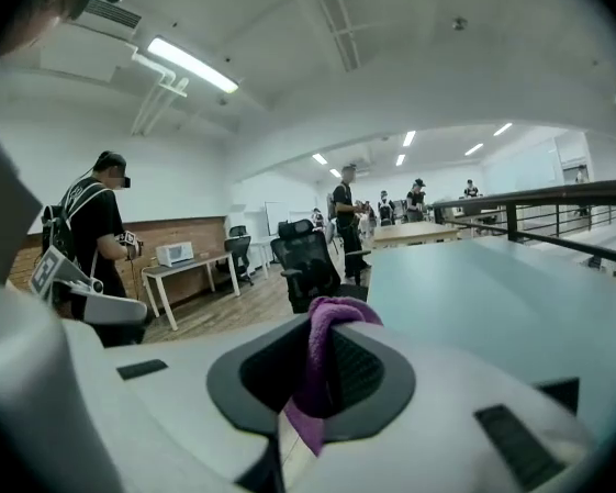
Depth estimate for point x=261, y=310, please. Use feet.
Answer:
6.8
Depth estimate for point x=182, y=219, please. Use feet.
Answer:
8.1
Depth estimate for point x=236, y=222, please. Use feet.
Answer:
11.2
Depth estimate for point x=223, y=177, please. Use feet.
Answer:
10.1
